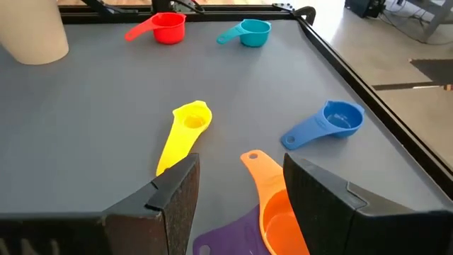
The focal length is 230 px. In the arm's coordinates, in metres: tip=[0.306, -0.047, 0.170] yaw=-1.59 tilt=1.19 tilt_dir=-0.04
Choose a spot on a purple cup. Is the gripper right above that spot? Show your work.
Purple cup: pixel (230, 234)
Where the gripper would land: below the image
Gap right in the image ≈ 0.001 m
Gap up in the image ≈ 0.020 m
Image right, in the arm's axes = (cos(yaw), sin(yaw)) = (cos(-1.59), sin(-1.59)) = (-0.019, -1.000)
Image up, in the arm's axes = (-sin(yaw), cos(yaw)) = (1.000, -0.019)
Move = gap right × image right + gap up × image up = 0.001 × (-0.019, -1.000) + 0.020 × (1.000, -0.019) = (0.020, -0.001) m
Target = tip + move = (0.306, -0.047) + (0.020, -0.001) = (0.326, -0.048) m
Length of the move = √(0.020² + (-0.001)²) = 0.02002 m
Lined up (within 0.02 m)? 0.02002 ≥ 0.02, so no
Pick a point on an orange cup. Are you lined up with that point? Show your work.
Orange cup: pixel (278, 212)
Where the gripper would land: below the image
Gap right in the image ≈ 0.052 m
Gap up in the image ≈ 0.052 m
Image right, in the arm's axes = (cos(yaw), sin(yaw)) = (cos(-1.59), sin(-1.59)) = (-0.019, -1.000)
Image up, in the arm's axes = (-sin(yaw), cos(yaw)) = (1.000, -0.019)
Move = gap right × image right + gap up × image up = 0.052 × (-0.019, -1.000) + 0.052 × (1.000, -0.019) = (0.051, -0.053) m
Target = tip + move = (0.306, -0.047) + (0.051, -0.053) = (0.357, -0.100) m
Length of the move = √(0.051² + (-0.053)²) = 0.074 m
Lined up (within 0.02 m)? 0.074 ≥ 0.02, so no
